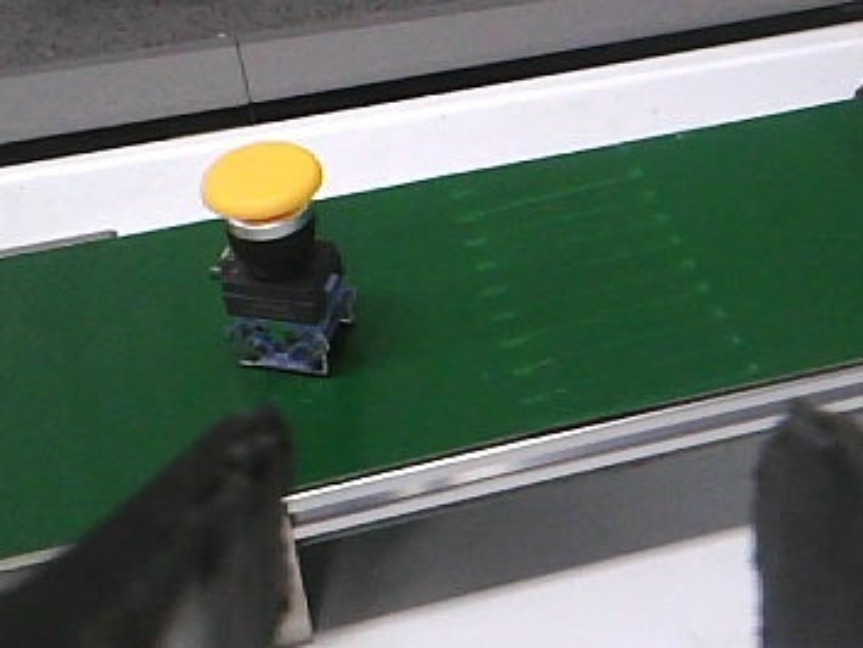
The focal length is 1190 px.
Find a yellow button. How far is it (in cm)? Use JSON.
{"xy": [259, 183], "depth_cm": 37.7}
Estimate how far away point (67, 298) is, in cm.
44.7
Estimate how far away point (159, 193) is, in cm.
61.3
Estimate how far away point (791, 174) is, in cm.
48.5
